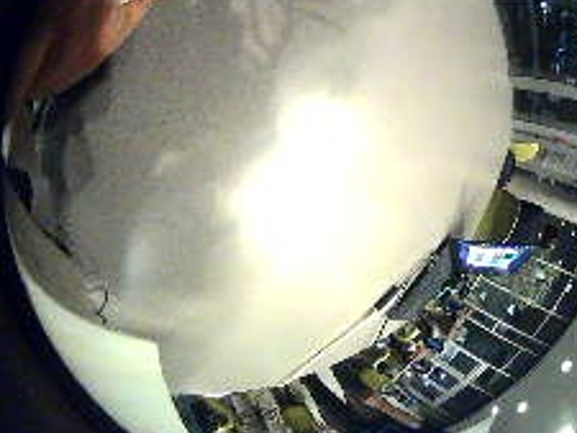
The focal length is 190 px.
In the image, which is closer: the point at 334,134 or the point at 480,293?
the point at 334,134

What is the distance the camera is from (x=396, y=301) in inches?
15.17

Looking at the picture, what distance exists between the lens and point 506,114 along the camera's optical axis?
0.971ft

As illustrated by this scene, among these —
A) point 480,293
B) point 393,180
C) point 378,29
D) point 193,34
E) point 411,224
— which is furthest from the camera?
point 480,293

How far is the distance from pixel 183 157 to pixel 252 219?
0.06 meters

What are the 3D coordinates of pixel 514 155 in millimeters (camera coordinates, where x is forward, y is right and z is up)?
(938, 2115, 433)

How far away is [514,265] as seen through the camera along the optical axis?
0.31 metres

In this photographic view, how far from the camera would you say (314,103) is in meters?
0.12

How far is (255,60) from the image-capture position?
3.58 inches

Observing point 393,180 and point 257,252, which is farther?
point 393,180

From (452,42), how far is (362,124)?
0.20 meters

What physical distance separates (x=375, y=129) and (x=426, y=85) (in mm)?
97

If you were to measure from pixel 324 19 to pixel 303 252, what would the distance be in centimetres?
19.2

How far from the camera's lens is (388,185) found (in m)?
0.19

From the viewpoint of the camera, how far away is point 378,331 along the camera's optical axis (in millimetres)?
456

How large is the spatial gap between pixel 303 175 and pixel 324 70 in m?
0.08

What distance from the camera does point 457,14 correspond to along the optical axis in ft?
0.29

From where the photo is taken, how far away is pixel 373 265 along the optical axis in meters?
0.26

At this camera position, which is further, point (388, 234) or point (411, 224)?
point (411, 224)

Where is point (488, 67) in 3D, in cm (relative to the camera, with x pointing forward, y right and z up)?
(16.3, 38.9, 28.2)

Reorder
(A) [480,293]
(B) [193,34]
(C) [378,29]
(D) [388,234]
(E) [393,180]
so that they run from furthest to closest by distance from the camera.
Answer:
1. (A) [480,293]
2. (D) [388,234]
3. (E) [393,180]
4. (C) [378,29]
5. (B) [193,34]

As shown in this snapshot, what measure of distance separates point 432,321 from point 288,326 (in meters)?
1.53

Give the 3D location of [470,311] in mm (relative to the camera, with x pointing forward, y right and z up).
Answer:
(3891, 4843, -3296)
